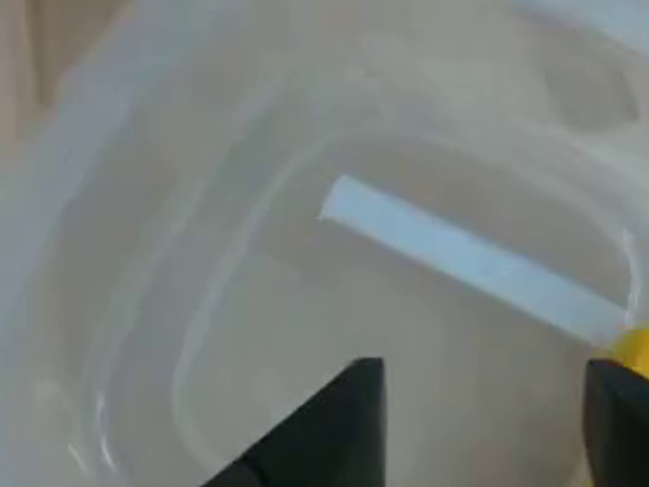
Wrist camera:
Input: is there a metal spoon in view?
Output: No, there's no spoon in view.
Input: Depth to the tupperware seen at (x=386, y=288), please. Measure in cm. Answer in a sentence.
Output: The estimated depth of the tupperware seen at (x=386, y=288) from the camera is 19.6 cm.
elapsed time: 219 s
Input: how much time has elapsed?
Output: 219 s have elapsed.
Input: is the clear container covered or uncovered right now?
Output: It looks uncovered, with its inside exposed to the camera.
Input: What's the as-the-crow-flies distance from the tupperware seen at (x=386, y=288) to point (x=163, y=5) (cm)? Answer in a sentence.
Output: The real-world distance between the tupperware seen at (x=386, y=288) and point (x=163, y=5) is approximately 11.5 cm.
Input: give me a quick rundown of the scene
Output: A clear plastic container with rounded corners fills most of the view, and a pale, straight strip lies across its base. Two dark gripper fingers come in at the bottom, with something yellow next to the right one. The image is fairly blurry, and there's a tan surface in the top left corner.
